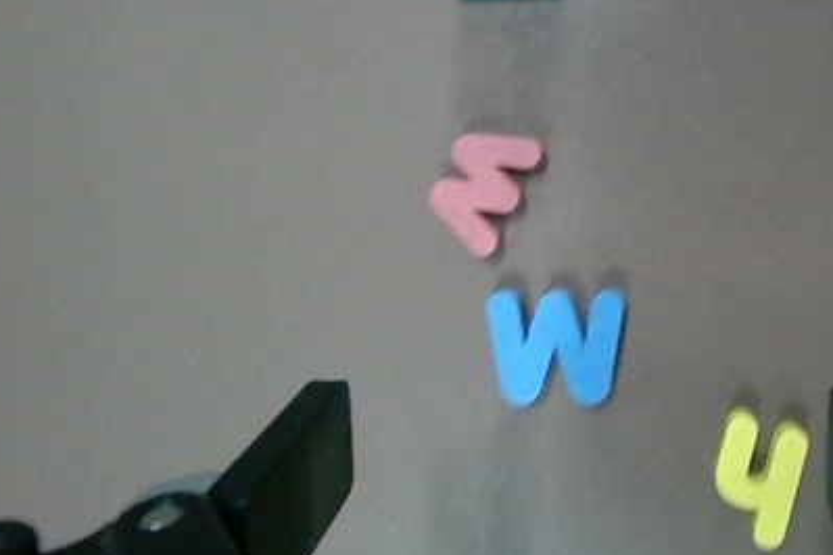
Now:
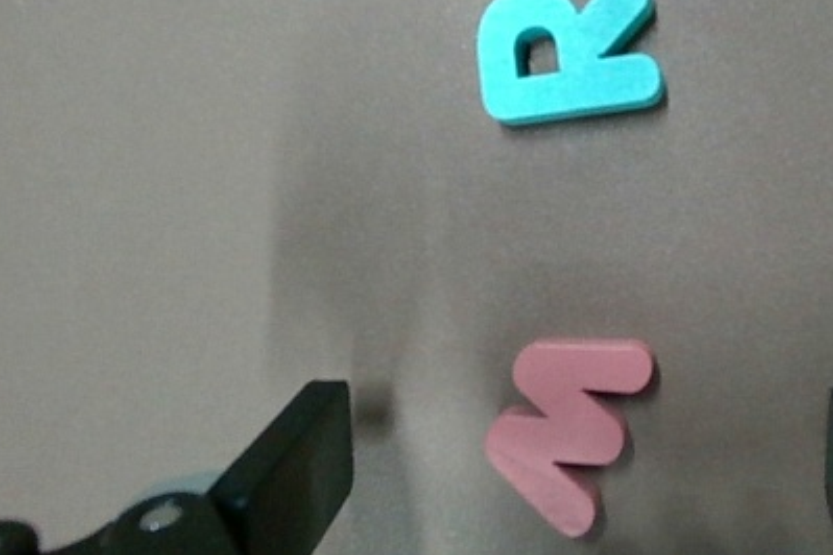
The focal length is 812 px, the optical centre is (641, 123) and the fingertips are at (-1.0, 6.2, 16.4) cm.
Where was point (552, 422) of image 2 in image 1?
[475, 186]
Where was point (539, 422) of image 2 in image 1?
[466, 186]
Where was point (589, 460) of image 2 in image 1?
[496, 209]
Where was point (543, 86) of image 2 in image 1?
out of view
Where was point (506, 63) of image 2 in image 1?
out of view
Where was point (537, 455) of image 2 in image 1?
[462, 205]
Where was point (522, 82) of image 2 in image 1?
out of view
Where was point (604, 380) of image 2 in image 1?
[510, 160]
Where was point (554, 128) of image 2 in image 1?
out of view
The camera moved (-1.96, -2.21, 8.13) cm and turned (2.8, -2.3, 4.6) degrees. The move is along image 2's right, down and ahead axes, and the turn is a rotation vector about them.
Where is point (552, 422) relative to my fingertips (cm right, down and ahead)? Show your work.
In image 1: (475, 186)
Lens distortion: small
Corrected for the turn = (475, 186) rotated by (-2.8, 2.3, -4.6) degrees = (515, 237)
Disparity in y = 237 - 422 = -185 px
Pixels from centre = 237 - 123 = 114 px
Depth = (focal length · move down - pixels from centre · move ahead) / disparity = (812 · (-2.21) - 114 · 8.13) / (-185) = (-1794.52 - 926.82) / (-185) = -2721.34 / (-185) = 14.7 cm
Right of the camera = (x - centre x) · depth / focal length = (552 - 641) · 14.7 / 812 = -1.6 cm
Down from the camera = (y - centre y) · depth / focal length = (422 - 123) · 14.7 / 812 = 5.4 cm
From the fingertips = (right, down, depth) - fingertips = (-1.6, 5.4, 14.7) - (-1.0, 6.2, 16.4) = (-0.6, -0.8, -1.7) cm
Between the fingers? yes
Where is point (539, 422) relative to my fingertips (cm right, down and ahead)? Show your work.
In image 1: (466, 186)
Lens distortion: small
Corrected for the turn = (466, 186) rotated by (-2.8, 2.3, -4.6) degrees = (506, 238)
Disparity in y = 238 - 422 = -184 px
Pixels from centre = 238 - 123 = 115 px
Depth = (focal length · move down - pixels from centre · move ahead) / disparity = (812 · (-2.21) - 115 · 8.13) / (-184) = (-1794.52 - 934.95) / (-184) = -2729.47 / (-184) = 14.8 cm
Right of the camera = (x - centre x) · depth / focal length = (539 - 641) · 14.8 / 812 = -1.9 cm
Down from the camera = (y - centre y) · depth / focal length = (422 - 123) · 14.8 / 812 = 5.4 cm
From the fingertips = (right, down, depth) - fingertips = (-1.9, 5.4, 14.8) - (-1.0, 6.2, 16.4) = (-0.9, -0.8, -1.6) cm
Between the fingers? yes
